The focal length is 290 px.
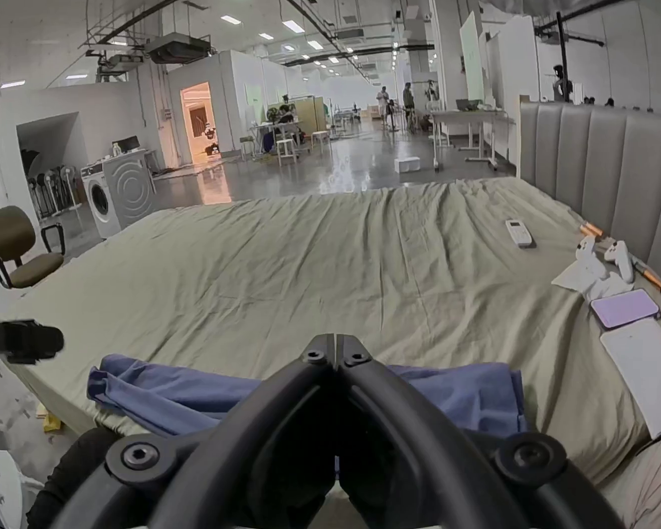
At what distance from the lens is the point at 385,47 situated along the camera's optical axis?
5.75 metres

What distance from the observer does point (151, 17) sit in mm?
4210

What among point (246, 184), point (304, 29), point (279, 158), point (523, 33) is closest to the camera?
point (523, 33)

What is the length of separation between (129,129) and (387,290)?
8093 millimetres

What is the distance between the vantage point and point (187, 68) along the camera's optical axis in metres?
5.62

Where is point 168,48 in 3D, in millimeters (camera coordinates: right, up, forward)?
(-3824, 4733, 4490)

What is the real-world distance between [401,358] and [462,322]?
12.9 centimetres

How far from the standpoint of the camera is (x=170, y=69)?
571.0cm

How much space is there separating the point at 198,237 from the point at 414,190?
2.840 feet

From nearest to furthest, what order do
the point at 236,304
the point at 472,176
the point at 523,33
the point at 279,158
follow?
the point at 236,304 → the point at 523,33 → the point at 472,176 → the point at 279,158

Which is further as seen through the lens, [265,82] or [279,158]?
[265,82]

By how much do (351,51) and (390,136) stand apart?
2.69 meters

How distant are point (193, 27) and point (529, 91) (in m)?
7.48

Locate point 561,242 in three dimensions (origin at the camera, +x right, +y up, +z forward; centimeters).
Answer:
(60.0, 3.2, 58.2)

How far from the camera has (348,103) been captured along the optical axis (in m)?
6.53

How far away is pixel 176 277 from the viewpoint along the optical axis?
2.374ft

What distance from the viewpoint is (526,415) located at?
279 mm

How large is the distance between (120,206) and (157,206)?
55.2cm

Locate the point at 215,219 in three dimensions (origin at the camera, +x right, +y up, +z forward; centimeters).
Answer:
(-48.0, 17.6, 111.8)

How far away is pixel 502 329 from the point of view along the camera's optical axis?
419 millimetres

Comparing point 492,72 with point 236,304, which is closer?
point 236,304

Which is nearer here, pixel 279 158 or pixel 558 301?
pixel 558 301

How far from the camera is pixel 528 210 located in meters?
0.76
